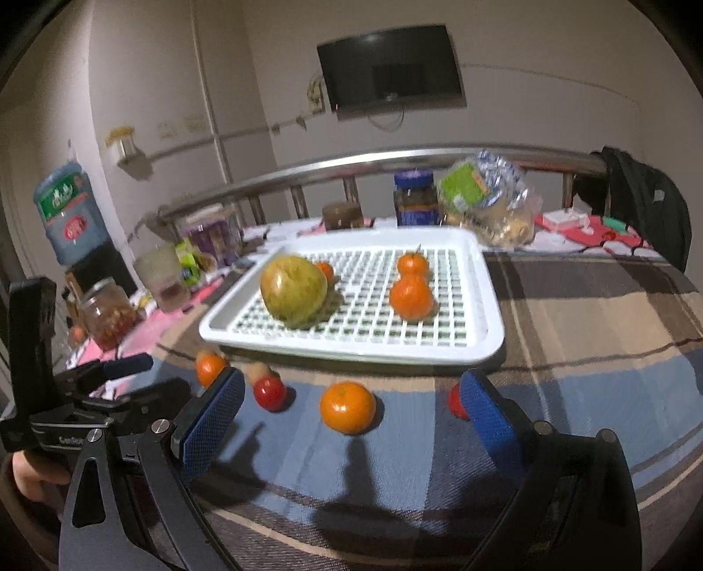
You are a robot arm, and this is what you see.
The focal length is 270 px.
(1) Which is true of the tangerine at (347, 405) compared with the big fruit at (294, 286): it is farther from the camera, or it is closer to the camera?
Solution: Closer.
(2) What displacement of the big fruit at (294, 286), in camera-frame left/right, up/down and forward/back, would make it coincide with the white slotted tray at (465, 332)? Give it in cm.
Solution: Right by 16.3 cm, then down by 4.3 cm, then back by 2.3 cm.
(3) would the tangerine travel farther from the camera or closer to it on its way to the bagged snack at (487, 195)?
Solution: Farther.
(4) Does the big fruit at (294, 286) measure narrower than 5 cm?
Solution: No.
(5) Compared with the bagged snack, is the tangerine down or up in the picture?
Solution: Down.
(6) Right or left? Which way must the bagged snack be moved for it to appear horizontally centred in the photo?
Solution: Left.
